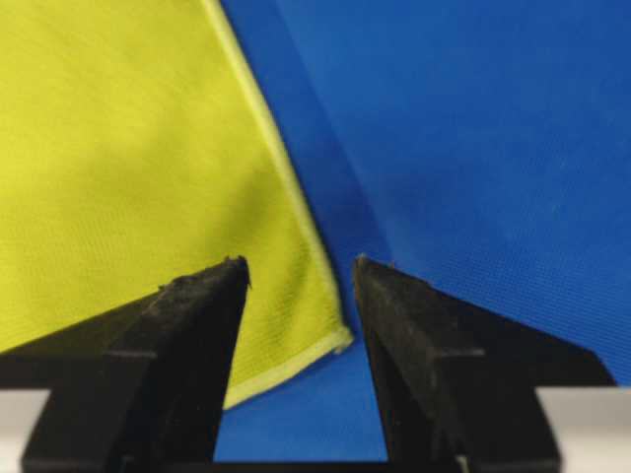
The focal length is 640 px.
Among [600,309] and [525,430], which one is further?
[600,309]

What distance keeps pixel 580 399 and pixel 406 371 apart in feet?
0.11

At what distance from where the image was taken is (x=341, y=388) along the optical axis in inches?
8.98

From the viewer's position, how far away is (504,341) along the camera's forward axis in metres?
0.09

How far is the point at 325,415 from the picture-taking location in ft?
0.74

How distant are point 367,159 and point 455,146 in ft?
0.12

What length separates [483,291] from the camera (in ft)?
0.79

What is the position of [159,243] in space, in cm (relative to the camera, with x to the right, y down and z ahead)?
(-5.6, -0.1, 23.8)

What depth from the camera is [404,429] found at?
118 millimetres

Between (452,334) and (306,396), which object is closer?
(452,334)

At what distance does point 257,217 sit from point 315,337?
5.2 cm

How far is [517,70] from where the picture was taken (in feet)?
0.89

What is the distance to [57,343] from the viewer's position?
0.09 m

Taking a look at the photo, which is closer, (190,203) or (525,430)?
(525,430)

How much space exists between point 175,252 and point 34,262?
0.05 m

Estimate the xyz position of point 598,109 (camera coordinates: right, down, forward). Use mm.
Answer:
(119, -57, 266)

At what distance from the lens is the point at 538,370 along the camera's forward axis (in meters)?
0.08

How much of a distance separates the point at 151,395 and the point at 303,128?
0.19m

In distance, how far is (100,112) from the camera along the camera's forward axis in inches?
10.01

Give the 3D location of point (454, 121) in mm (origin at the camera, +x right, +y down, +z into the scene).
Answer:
(58, -51, 262)

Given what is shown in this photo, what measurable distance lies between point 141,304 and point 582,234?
194 mm
